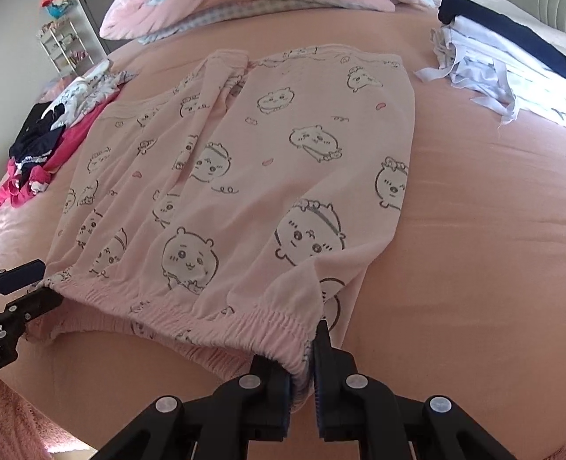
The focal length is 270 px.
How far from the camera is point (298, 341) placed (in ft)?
0.311

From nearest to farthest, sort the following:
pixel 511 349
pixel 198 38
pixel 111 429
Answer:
pixel 511 349
pixel 111 429
pixel 198 38

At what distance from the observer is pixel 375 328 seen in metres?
0.124

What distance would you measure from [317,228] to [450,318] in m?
0.089

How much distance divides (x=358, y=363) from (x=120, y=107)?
1.411 feet

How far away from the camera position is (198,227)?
167mm

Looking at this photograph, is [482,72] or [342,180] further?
[482,72]

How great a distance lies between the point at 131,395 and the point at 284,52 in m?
0.380

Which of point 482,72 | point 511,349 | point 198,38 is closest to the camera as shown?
point 511,349

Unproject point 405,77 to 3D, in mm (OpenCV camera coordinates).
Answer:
(123, -165, 232)

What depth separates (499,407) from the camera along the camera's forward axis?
81 mm

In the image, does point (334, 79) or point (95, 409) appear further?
point (334, 79)

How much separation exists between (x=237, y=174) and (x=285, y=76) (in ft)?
0.487

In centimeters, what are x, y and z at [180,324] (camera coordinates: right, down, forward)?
(-5.3, 4.7, 12.6)

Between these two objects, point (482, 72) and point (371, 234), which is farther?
point (482, 72)

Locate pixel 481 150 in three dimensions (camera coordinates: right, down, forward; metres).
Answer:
(0.163, -0.073, 0.176)

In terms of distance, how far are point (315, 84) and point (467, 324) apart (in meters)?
0.240

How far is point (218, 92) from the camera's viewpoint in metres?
0.255

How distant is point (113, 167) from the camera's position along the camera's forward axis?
0.809ft

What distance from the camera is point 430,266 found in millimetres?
134

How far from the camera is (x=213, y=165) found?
0.661 ft

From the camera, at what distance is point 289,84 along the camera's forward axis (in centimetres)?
25.0

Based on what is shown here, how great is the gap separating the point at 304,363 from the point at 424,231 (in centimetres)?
10.9
